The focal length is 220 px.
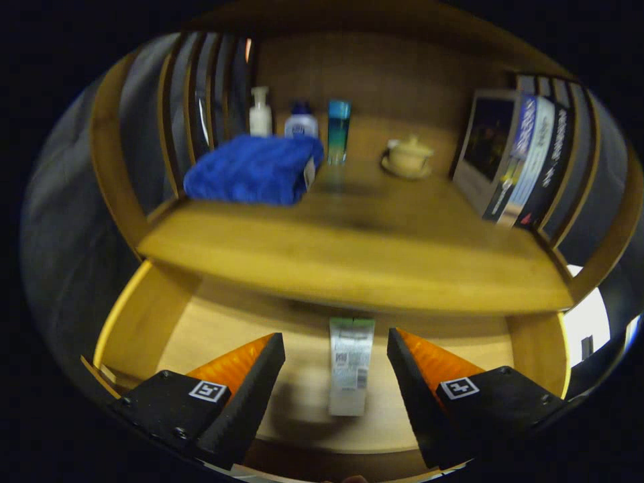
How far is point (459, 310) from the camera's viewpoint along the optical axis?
157 mm

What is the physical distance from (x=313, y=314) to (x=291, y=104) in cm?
46.2

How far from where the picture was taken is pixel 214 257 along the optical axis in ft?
0.695

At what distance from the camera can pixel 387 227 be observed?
10.08 inches

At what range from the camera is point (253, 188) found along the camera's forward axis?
26.3 centimetres

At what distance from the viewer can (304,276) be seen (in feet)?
0.640

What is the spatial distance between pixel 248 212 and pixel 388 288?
19.9 cm

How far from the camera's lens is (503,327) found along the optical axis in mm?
228

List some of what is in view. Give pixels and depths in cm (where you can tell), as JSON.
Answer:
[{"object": "lidded cup", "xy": [408, 157], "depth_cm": 33.5}, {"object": "tube", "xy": [350, 365]}, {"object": "countertop", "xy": [364, 248], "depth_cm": 22.6}, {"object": "open drawer", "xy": [137, 329]}, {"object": "folded blue towel", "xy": [252, 169], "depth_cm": 26.4}]

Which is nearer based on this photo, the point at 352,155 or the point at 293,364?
the point at 293,364

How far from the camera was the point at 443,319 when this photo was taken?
0.249 m

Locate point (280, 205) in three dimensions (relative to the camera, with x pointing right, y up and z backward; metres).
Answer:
(-0.055, 0.054, -0.282)

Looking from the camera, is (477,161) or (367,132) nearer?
(477,161)

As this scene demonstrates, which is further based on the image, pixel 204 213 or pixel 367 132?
pixel 367 132

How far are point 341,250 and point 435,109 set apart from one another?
0.393m

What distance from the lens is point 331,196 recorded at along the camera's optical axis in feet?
1.021

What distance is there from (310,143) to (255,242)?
0.714 feet

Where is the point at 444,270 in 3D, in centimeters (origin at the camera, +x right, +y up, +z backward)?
(12.4, -3.3, -19.8)
